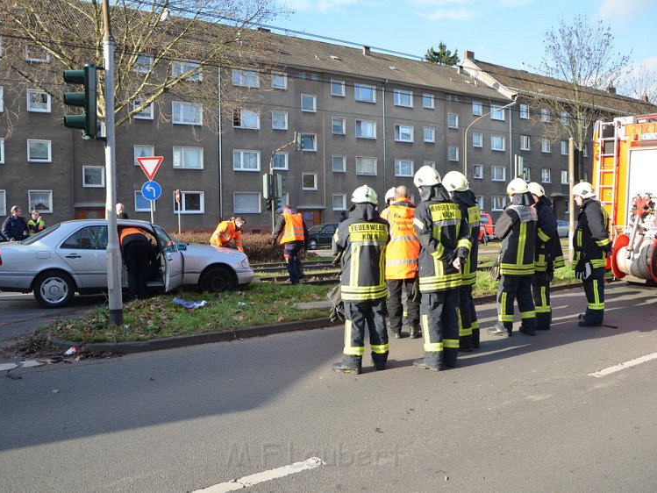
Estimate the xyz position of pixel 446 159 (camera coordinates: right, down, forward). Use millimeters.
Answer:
(9018, -6707, 45270)

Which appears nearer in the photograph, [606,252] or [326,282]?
[606,252]

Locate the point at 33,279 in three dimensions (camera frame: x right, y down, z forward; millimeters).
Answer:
(-5021, 560, 9862)

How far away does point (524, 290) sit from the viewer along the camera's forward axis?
7817 mm

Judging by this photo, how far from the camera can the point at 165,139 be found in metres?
33.6

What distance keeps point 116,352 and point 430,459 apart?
434cm

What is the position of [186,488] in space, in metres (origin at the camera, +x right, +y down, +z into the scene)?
(-0.85, 1.44, 3.48)

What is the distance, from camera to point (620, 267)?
34.1 ft

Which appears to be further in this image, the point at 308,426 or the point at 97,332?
the point at 97,332

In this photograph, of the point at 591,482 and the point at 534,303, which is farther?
the point at 534,303

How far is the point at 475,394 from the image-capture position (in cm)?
531

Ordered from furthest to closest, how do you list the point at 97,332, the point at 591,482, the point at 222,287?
1. the point at 222,287
2. the point at 97,332
3. the point at 591,482

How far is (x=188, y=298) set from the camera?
996cm

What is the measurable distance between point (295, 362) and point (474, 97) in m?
43.4

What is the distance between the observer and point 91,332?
7218mm

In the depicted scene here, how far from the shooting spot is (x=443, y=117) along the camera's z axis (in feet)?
148

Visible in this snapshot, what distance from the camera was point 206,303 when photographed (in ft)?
31.0

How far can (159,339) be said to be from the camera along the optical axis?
717 centimetres

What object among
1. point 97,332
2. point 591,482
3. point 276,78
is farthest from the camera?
point 276,78

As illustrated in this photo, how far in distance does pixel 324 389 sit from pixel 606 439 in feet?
7.74

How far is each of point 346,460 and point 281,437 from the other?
605 mm

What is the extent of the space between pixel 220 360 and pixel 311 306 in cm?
319

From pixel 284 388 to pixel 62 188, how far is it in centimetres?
2886
